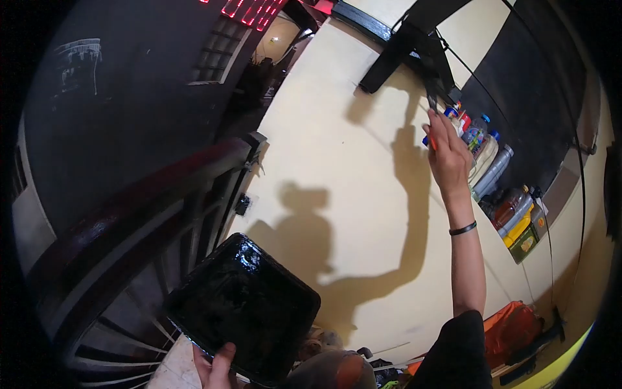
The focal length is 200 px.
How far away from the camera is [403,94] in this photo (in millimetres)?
374

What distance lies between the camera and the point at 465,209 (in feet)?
0.944

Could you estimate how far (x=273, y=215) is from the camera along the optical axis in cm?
59.6

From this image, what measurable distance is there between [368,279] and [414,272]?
0.552 ft

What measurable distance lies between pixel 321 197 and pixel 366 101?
0.907 feet

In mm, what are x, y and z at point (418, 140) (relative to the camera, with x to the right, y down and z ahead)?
(235, -119, 408)

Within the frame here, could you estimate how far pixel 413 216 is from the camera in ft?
1.659

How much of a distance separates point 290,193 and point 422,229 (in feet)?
1.305

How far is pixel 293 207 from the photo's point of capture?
57.6 centimetres

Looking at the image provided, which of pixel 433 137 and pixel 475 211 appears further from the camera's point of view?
pixel 475 211

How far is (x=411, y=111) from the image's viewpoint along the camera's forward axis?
387mm

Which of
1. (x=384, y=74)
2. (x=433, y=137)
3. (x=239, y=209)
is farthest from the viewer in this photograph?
(x=239, y=209)

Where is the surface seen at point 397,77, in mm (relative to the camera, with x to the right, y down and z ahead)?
(176, -250, 359)

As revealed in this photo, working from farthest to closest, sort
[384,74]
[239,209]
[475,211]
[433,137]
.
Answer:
[239,209], [475,211], [384,74], [433,137]

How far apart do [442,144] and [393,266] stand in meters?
0.466

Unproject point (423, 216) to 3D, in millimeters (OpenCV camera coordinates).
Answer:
(298, 69, 496)

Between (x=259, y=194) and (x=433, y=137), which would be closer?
(x=433, y=137)

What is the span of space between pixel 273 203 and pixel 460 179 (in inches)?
19.02

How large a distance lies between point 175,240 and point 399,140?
1.699 ft

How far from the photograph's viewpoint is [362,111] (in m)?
0.412

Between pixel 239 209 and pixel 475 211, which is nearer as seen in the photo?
pixel 475 211

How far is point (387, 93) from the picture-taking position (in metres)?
0.382

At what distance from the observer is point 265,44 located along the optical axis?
17.776 feet
